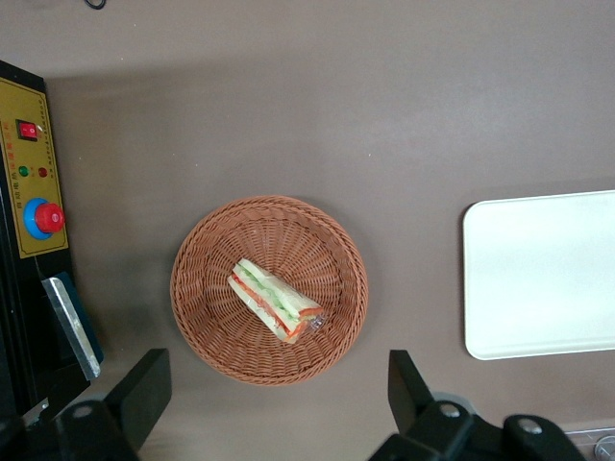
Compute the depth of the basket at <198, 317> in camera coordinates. 58.1 cm from the camera.
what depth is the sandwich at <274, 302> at 50.9 cm.
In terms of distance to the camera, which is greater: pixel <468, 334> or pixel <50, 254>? Pixel <468, 334> is further away.
